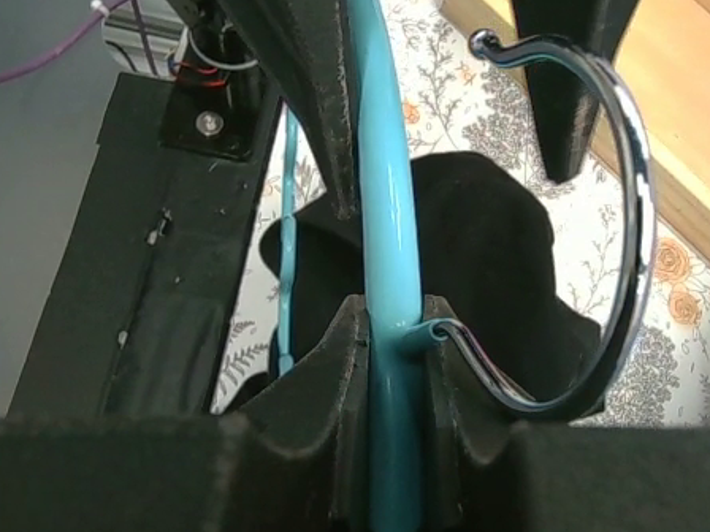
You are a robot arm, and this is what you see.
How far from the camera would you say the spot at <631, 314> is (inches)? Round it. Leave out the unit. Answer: 3
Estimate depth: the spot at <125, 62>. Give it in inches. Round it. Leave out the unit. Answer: 20
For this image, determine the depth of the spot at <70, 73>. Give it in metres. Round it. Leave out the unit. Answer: 0.49
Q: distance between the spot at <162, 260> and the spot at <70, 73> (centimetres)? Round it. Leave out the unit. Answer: 17
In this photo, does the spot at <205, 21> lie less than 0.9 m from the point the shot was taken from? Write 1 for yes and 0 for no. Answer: 1
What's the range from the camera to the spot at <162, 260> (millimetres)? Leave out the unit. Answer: 458
